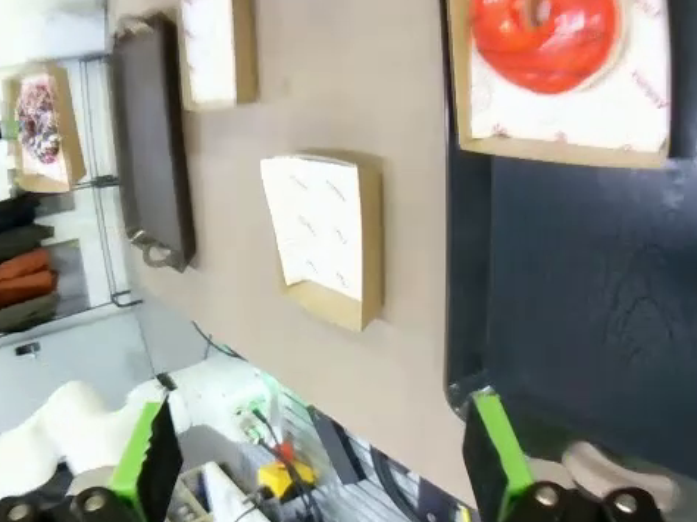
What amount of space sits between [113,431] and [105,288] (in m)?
3.557

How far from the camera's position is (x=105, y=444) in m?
0.777

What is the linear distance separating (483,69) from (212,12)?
391 mm

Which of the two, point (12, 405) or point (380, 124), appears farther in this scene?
point (12, 405)

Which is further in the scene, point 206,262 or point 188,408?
point 188,408

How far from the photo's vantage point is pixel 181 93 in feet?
2.081

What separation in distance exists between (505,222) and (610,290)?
8.4 cm

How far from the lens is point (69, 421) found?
786 millimetres

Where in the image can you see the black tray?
(602, 296)

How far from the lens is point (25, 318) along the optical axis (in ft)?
11.291

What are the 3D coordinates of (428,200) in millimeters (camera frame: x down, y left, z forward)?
(-45, -61, 399)

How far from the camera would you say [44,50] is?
125.86 inches

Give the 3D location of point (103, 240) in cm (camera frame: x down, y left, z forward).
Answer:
(-16.4, 192.4, 389.0)

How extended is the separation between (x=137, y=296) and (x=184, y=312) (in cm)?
353.6

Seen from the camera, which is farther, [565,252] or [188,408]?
[188,408]

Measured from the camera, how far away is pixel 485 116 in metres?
0.312

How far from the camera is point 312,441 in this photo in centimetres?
90.6

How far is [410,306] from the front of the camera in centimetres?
44.3
